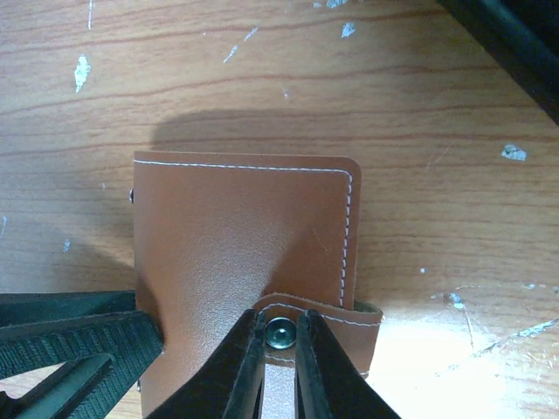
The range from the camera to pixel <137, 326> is 11.2 cm.
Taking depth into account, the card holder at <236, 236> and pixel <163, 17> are 8.1 cm apart.
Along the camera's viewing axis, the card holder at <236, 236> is 10.6 cm out.
